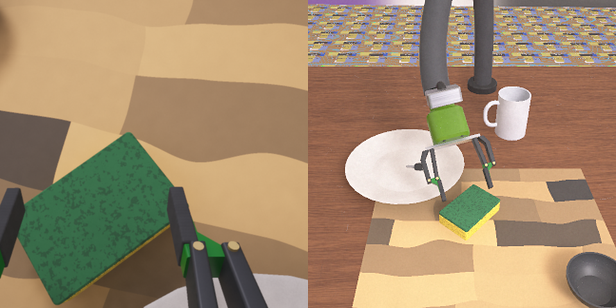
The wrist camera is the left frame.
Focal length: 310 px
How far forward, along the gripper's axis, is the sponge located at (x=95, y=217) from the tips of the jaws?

15 mm.

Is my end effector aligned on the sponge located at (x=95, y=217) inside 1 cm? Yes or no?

No.

